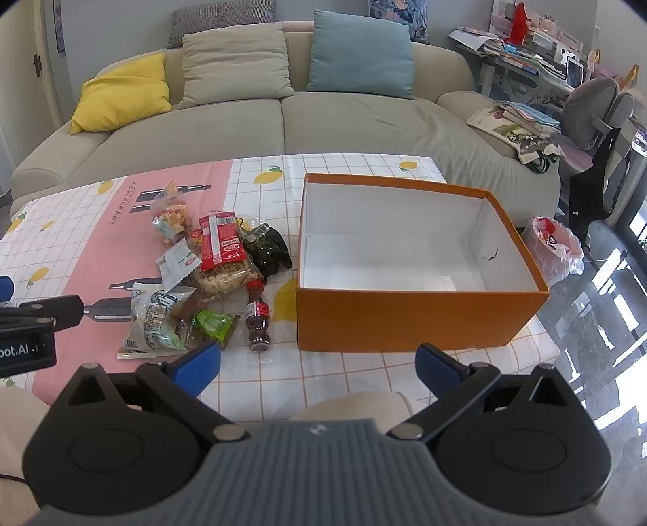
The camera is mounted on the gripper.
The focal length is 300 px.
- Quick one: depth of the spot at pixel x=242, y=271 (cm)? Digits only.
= 39.3
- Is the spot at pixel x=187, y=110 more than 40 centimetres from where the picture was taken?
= yep
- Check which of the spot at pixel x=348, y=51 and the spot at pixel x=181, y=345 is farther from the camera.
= spot at pixel x=348, y=51
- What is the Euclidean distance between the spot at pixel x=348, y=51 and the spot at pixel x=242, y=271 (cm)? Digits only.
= 113.4
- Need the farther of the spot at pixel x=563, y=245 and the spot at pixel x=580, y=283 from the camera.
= spot at pixel x=580, y=283
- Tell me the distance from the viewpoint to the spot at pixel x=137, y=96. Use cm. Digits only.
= 88.5
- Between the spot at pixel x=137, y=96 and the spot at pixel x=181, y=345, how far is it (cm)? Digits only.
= 111.3
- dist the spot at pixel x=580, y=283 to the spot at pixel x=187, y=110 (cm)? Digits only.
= 186.9
